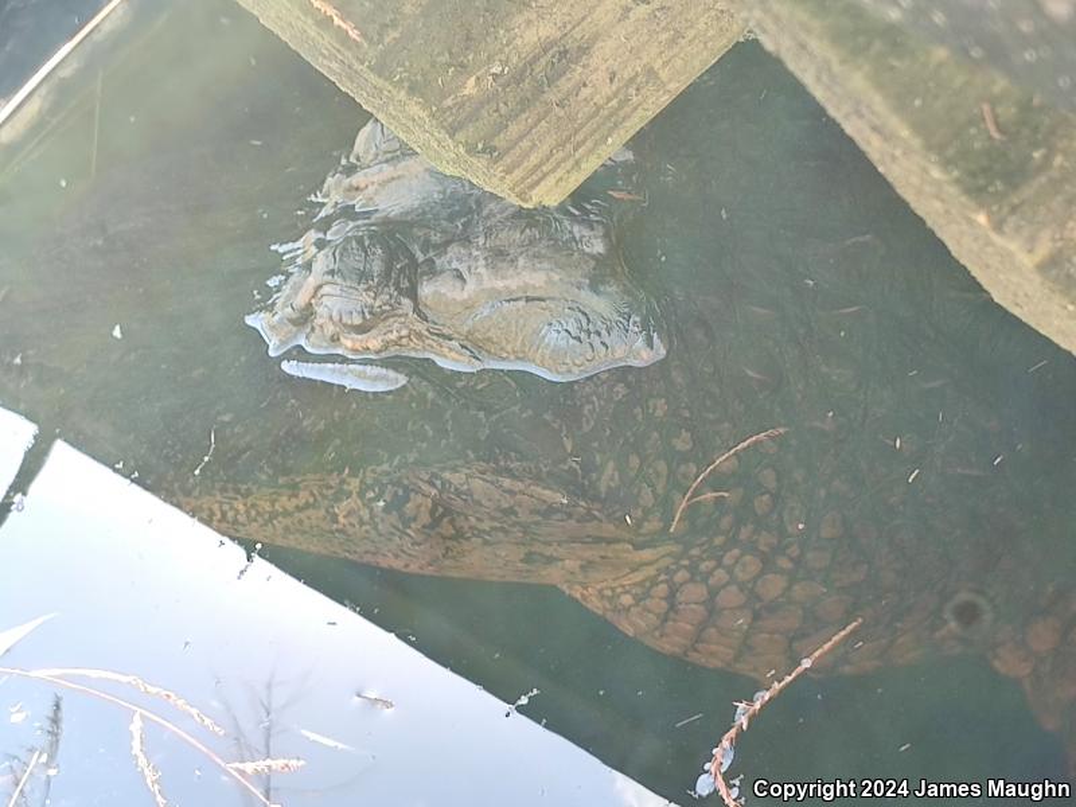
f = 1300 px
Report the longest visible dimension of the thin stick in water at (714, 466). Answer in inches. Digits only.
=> 2.3
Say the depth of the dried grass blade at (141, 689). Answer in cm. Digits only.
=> 52.2
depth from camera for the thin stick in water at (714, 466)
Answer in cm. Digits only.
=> 49.0
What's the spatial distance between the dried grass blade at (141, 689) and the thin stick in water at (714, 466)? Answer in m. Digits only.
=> 0.246
